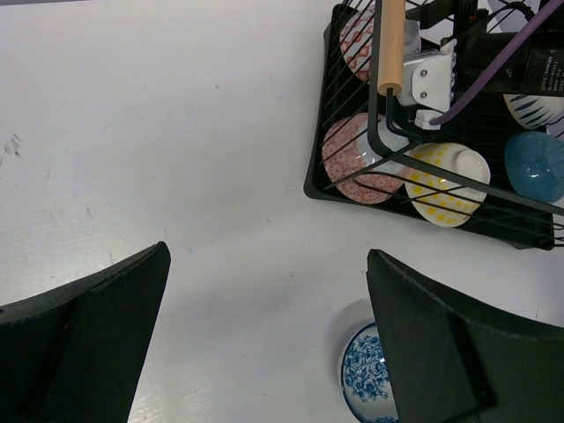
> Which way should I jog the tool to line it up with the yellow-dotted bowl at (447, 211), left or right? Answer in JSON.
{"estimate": "right"}
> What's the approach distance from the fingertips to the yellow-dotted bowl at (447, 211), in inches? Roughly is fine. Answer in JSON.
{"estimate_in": 8}
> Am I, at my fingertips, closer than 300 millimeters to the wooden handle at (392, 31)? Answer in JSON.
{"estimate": true}
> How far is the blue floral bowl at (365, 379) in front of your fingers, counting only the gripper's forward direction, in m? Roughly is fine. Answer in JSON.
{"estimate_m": 0.03}
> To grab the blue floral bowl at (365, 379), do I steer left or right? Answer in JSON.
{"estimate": "right"}
